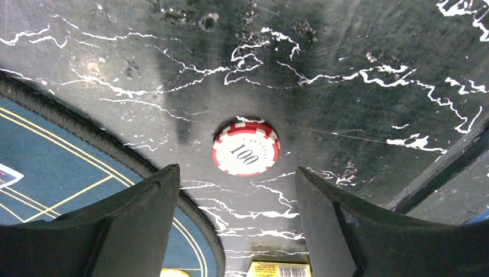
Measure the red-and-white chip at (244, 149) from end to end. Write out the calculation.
Physical size ≈ 3.9 cm
Opposite edges: (213, 149), (279, 149)
Size in pixels = 279 − 213 = 66 px
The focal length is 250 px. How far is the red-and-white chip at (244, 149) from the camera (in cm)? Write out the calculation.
Depth = focal length × physical size / size in pixels = 250 × 3.9 / 66 = 14.8 cm
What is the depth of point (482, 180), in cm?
18.8
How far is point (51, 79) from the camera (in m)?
0.122
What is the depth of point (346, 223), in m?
0.078
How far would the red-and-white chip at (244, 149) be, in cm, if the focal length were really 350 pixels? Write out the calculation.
Depth = focal length × physical size / size in pixels = 350 × 3.9 / 66 = 20.7 cm
